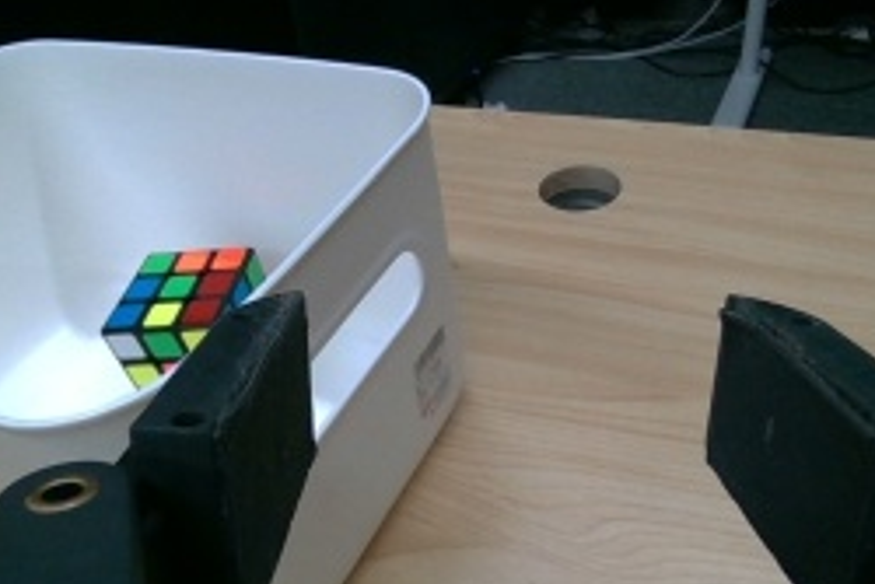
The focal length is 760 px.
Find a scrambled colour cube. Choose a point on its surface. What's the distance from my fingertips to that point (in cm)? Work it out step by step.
Where the fingertips would meet: pixel (510, 369), depth: about 11.2 cm
Scrambled colour cube: pixel (190, 281), depth: about 34.7 cm
Ahead = object depth - fingertip depth = 34.7 - 11.2 = 23.5 cm
Right of the fingertips: about -12.7 cm
Down from the fingertips: about -2.6 cm
Straight-line distance = sqrt(ahead^2 + right^2 + down^2) = sqrt(23.5^2 + (-12.7)^2 + (-2.6)^2) = 26.8 cm
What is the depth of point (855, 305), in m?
0.362
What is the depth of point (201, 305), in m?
0.332
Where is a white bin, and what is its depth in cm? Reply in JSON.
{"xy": [148, 148], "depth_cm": 37.5}
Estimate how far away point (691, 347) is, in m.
0.358
